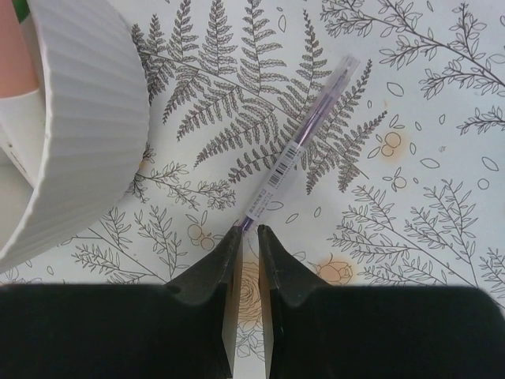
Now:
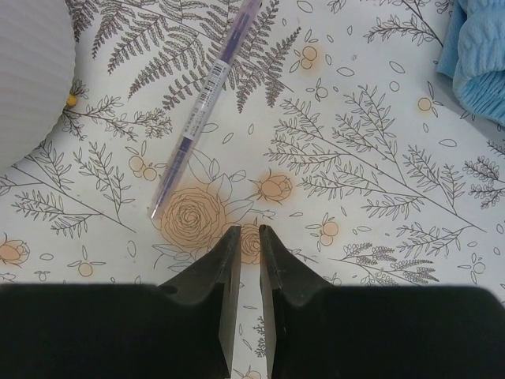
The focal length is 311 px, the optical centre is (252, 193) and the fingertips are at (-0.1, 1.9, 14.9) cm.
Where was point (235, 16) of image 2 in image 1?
[316, 94]
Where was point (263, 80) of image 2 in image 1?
[337, 164]
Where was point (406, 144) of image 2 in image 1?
[486, 247]
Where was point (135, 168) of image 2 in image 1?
[193, 236]
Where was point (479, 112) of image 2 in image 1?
out of view
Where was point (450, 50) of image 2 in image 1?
out of view
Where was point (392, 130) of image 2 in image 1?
[472, 230]
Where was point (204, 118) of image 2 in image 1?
[271, 199]
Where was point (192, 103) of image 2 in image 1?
[259, 179]
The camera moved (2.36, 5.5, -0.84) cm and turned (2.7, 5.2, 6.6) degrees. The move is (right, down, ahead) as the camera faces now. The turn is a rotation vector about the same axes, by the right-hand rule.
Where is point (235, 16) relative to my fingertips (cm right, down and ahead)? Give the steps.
In image 1: (316, 94)
Lens distortion: small
Without the rotation = (316, 94) rotated by (-2.7, -5.2, -6.6) degrees = (276, 106)
Parallax in y = 106 - 16 = 90 px
Pixels from centre = 106 - 193 = -87 px
Depth = (focal length × move down - pixels from centre × move ahead) / parallax = (311 × 5.5 - (-87) × (-0.84)) / 90 = (1710.5 - 73.08) / 90 = 1637.42 / 90 = 18.2 cm
Right of the camera = (x - centre x) × depth / focal length = (235 - 252) × 18.2 / 311 = -1.0 cm
Down from the camera = (y - centre y) × depth / focal length = (16 - 193) × 18.2 / 311 = -10.4 cm
Offset = (right, down, depth) - fingertips = (-1.0, -10.4, 18.2) - (-0.1, 1.9, 14.9) = (-0.9, -12.3, 3.3) cm
Would closing now pinch that exact spot? no
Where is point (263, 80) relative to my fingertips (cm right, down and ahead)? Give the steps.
In image 1: (337, 164)
Lens distortion: small
Without the rotation = (337, 164) rotated by (-2.7, -5.2, -6.6) degrees = (304, 171)
Parallax in y = 171 - 80 = 91 px
Pixels from centre = 171 - 193 = -22 px
Depth = (focal length × move down - pixels from centre × move ahead) / parallax = (311 × 5.5 - (-22) × (-0.84)) / 91 = (1710.5 - 18.48) / 91 = 1692.02 / 91 = 18.6 cm
Right of the camera = (x - centre x) × depth / focal length = (263 - 252) × 18.6 / 311 = 0.7 cm
Down from the camera = (y - centre y) × depth / focal length = (80 - 193) × 18.6 / 311 = -6.8 cm
Offset = (right, down, depth) - fingertips = (0.7, -6.8, 18.6) - (-0.1, 1.9, 14.9) = (0.8, -8.7, 3.7) cm
Would closing now pinch that exact spot? no
